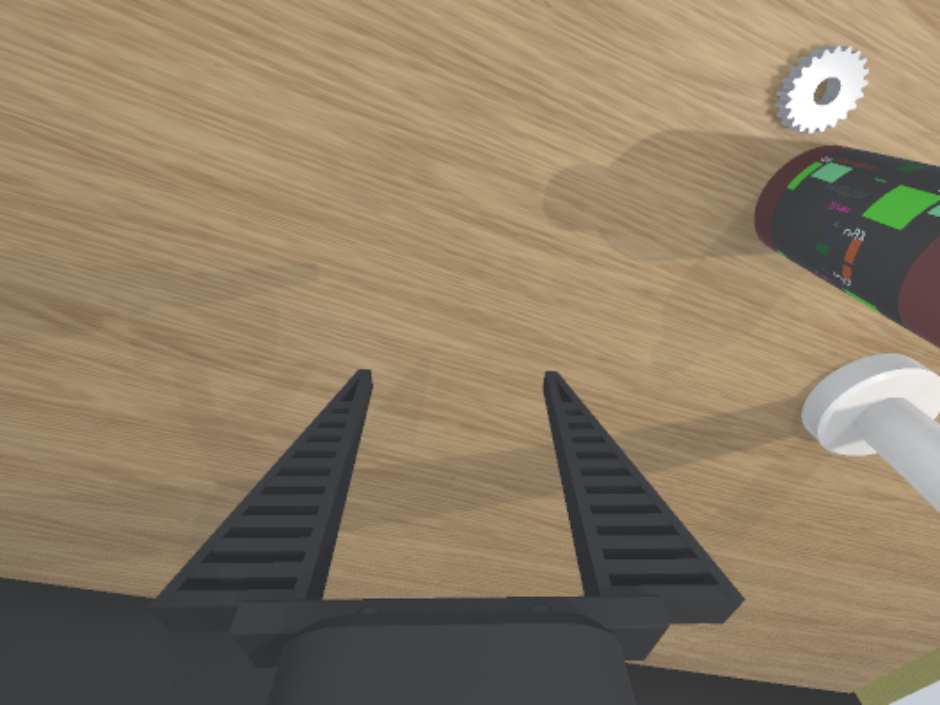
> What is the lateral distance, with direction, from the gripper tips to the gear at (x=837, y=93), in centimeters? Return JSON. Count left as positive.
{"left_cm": -19.4}
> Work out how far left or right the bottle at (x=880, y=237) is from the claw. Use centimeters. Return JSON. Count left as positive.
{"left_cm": -17.8}
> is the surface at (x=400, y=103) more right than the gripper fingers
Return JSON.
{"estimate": false}
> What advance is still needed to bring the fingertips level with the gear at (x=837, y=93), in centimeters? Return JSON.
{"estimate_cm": 11.2}
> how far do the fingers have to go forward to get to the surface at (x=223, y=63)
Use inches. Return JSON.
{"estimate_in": 4.6}
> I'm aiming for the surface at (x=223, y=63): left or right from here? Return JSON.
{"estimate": "left"}
